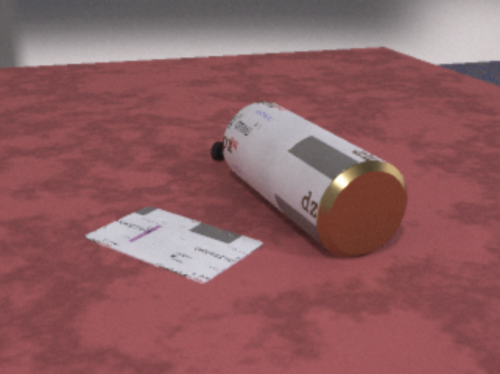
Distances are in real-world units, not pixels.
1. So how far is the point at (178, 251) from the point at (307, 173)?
Approx. 7.9cm.
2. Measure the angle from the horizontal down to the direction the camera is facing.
Approx. 22°.
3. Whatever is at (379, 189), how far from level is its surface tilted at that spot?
Approx. 90°.
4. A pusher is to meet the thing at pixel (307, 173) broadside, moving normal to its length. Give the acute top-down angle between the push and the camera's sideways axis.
Approx. 24°.
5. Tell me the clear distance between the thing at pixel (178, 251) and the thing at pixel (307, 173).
Approx. 2.1cm.
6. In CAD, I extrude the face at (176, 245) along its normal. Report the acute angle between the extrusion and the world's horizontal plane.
Approx. 90°.
